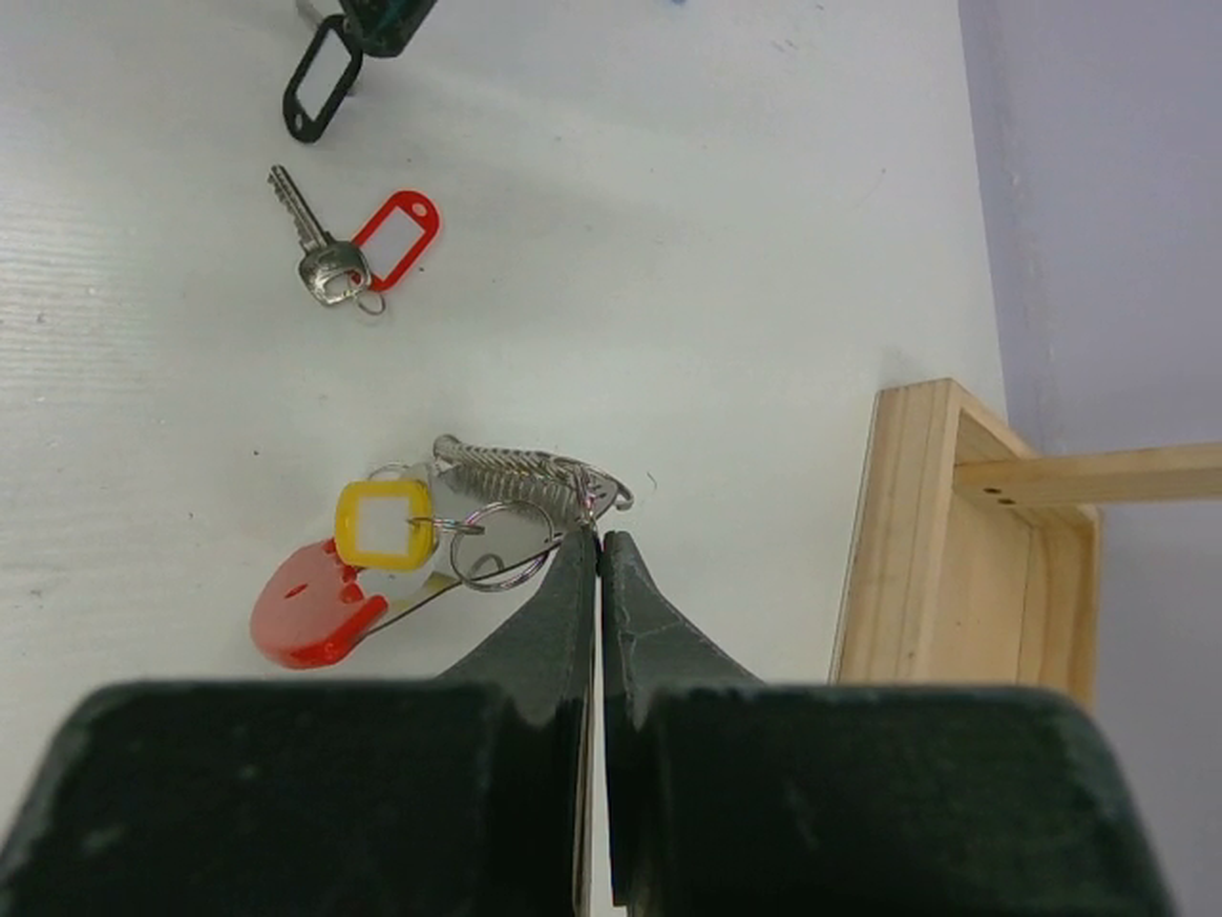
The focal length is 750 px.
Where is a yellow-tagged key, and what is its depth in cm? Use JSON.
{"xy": [375, 535], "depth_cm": 20.0}
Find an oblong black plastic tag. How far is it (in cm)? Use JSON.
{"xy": [312, 104], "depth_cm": 27.7}
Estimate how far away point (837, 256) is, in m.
0.477
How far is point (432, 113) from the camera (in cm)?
30.8
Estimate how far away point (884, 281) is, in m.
0.508
